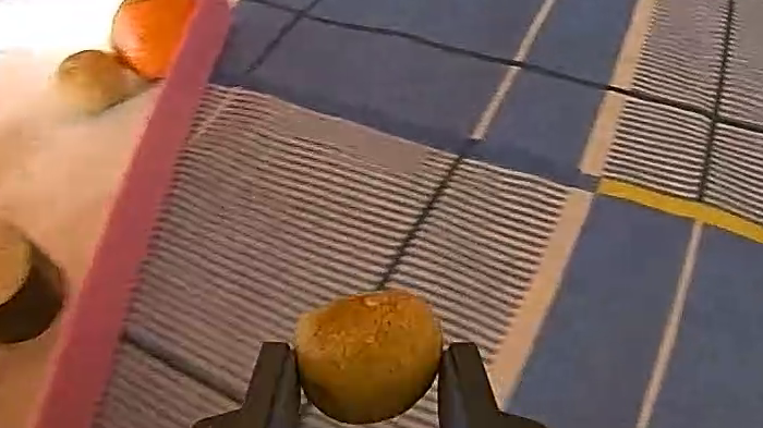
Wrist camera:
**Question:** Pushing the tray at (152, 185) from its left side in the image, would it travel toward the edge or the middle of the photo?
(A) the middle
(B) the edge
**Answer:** (A) the middle

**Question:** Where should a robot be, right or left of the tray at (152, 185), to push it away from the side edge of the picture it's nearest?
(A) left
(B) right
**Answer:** (A) left

